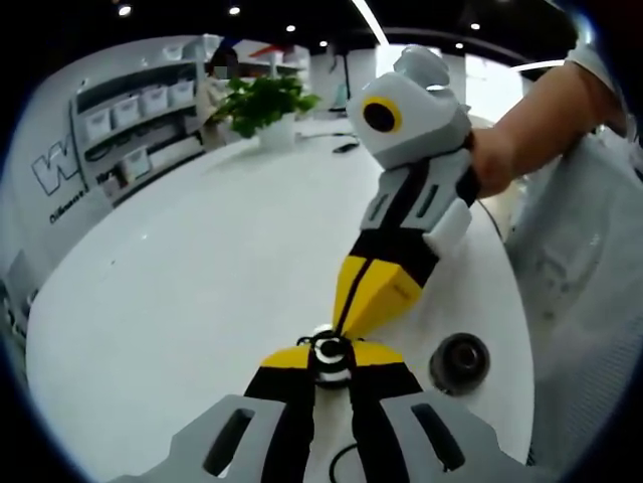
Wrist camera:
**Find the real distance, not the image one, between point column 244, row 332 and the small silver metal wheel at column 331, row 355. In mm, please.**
77 mm.

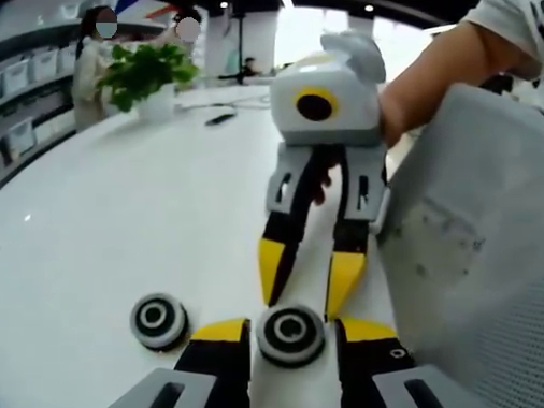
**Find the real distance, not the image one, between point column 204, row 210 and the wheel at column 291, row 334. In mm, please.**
175 mm.

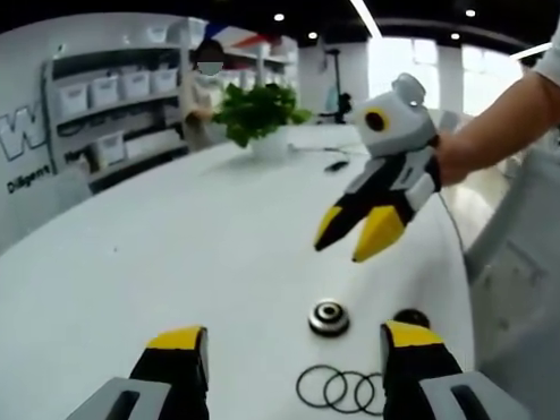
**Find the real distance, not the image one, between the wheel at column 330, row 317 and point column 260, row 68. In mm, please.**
3684 mm.

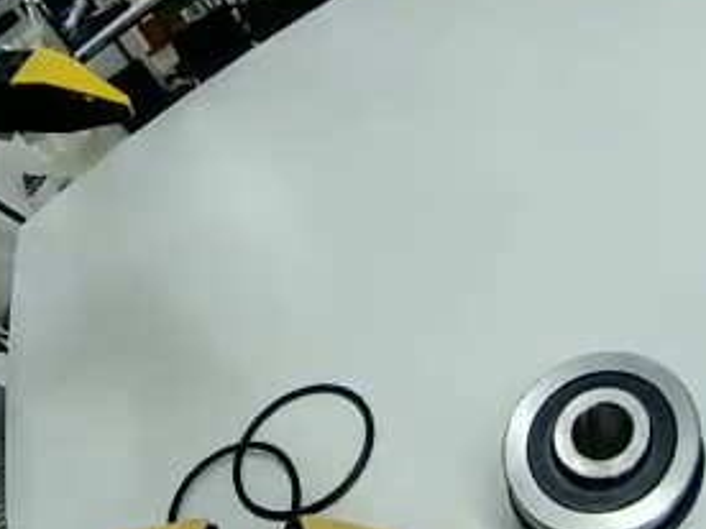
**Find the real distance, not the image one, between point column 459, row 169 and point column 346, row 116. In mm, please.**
112 mm.

